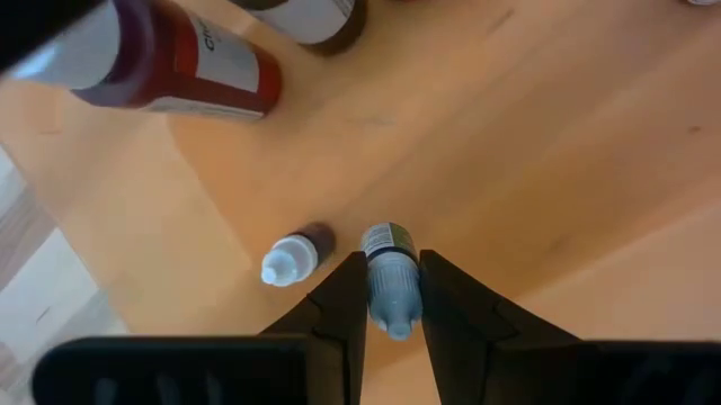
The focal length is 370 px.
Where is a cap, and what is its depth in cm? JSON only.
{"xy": [71, 63], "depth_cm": 8.1}
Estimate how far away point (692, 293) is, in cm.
14.4
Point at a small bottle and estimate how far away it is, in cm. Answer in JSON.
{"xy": [301, 251], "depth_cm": 13.9}
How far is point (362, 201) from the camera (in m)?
0.168
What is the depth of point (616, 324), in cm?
15.2
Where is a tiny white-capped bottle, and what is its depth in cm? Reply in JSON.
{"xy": [394, 288], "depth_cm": 9.4}
